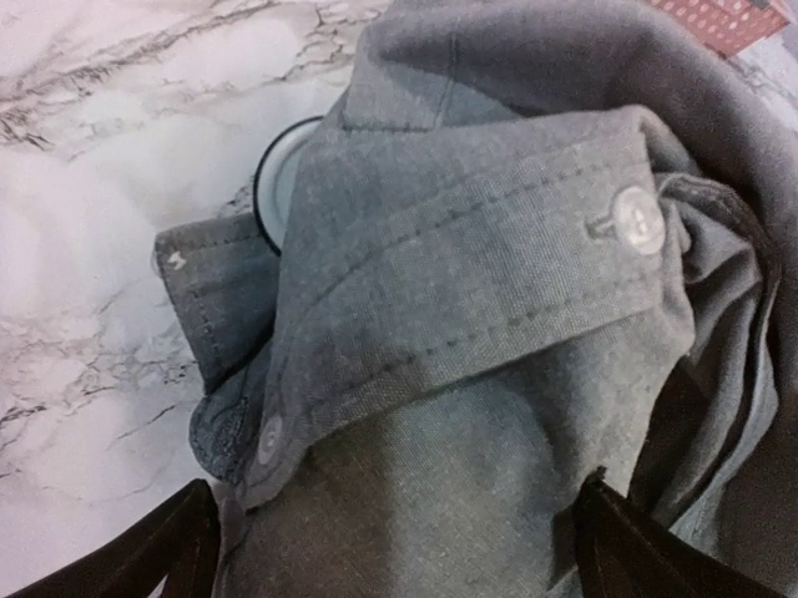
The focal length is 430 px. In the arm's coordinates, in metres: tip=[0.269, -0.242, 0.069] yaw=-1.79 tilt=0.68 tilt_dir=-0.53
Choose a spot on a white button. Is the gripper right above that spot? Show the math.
White button: at (639, 218)
Spot straight below the gripper: (363, 470)
Error right in the image: about 0.035 m
Error up in the image: about 0.059 m
Image right, in the arm's axes = (cos(yaw), sin(yaw)) = (cos(-1.79), sin(-1.79)) = (-0.217, -0.976)
Image up, in the arm's axes = (-sin(yaw), cos(yaw)) = (0.976, -0.217)
Move = error right * image right + error up * image up = 0.035 * (-0.217, -0.976) + 0.059 * (0.976, -0.217) = (0.050, -0.047) m
Goal = tip + move = (0.269, -0.242) + (0.050, -0.047) = (0.319, -0.289) m
Length of the move = sqrt(0.050^2 + (-0.047)^2) = 0.069 m
Lined up (within 0.02 m)? 0.069 >= 0.02, so no
